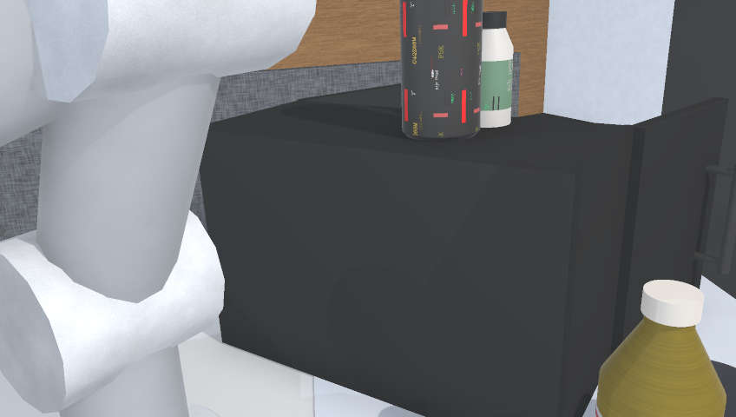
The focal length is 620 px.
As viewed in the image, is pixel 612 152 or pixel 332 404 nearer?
pixel 612 152

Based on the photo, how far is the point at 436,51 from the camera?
18.88 inches

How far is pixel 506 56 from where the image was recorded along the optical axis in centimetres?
53.3

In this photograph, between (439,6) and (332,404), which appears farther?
(332,404)

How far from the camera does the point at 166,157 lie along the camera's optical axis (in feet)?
1.045

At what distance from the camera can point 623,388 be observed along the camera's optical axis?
343mm

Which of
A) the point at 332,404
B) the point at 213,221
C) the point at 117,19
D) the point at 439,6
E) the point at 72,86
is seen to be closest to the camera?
the point at 117,19

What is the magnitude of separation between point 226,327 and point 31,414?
19.3 centimetres

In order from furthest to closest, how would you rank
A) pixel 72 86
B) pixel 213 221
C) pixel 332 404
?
pixel 213 221 > pixel 332 404 > pixel 72 86

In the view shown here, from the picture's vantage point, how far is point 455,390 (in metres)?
0.516

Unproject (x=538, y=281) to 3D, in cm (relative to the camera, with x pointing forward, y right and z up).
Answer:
(44.4, 12.2, -5.2)

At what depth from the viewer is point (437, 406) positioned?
0.531 metres

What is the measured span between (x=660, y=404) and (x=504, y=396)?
0.569 ft

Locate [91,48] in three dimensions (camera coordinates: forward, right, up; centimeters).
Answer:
(24.0, -10.6, 6.2)

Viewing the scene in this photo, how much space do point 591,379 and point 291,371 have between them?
11.11 inches

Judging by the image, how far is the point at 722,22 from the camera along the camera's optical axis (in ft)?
3.328

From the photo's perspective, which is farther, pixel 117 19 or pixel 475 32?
pixel 475 32

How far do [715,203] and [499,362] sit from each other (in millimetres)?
785

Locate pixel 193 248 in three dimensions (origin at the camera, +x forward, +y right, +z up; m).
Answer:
(0.416, -0.117, -0.026)

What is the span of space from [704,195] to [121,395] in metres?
0.586

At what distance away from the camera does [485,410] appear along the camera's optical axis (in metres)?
0.505

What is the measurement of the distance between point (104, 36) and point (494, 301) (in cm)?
33.4

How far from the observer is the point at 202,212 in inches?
39.12
